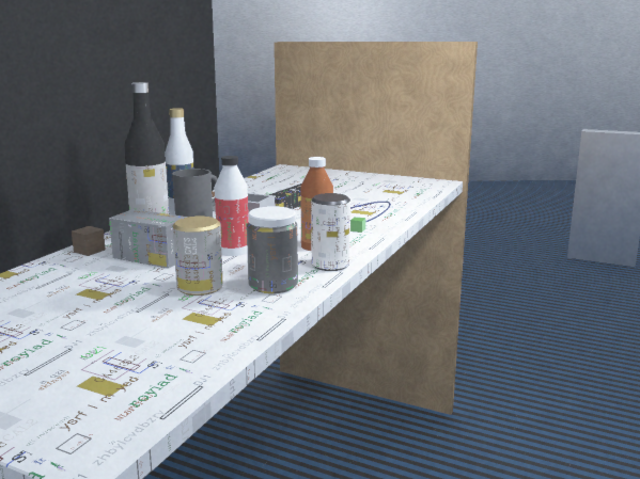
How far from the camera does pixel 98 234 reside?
3.988ft

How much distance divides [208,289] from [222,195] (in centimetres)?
21.1

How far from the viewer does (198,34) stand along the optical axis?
6.270 ft

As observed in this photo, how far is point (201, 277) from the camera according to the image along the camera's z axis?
1.019 meters

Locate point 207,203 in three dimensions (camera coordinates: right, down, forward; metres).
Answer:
(-0.235, -0.076, 1.388)

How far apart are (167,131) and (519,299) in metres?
1.661

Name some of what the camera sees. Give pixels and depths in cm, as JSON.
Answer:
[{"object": "block", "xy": [88, 240], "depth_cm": 119.7}, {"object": "can", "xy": [330, 232], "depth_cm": 111.1}, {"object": "bottle", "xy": [145, 158], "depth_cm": 123.4}, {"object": "mug", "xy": [193, 192], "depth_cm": 136.1}]

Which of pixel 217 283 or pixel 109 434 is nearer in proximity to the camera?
pixel 109 434

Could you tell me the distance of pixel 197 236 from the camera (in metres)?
0.998

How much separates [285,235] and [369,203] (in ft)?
1.854

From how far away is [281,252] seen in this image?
3.338 ft

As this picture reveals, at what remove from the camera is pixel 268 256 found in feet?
3.333

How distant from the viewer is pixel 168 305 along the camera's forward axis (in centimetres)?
99.5

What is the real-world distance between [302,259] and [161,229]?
253 millimetres

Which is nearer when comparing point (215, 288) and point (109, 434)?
point (109, 434)

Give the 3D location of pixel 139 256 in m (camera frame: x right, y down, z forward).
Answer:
(-0.319, 0.030, 1.164)

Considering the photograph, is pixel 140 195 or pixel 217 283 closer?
pixel 217 283

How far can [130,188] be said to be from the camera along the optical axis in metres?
1.260
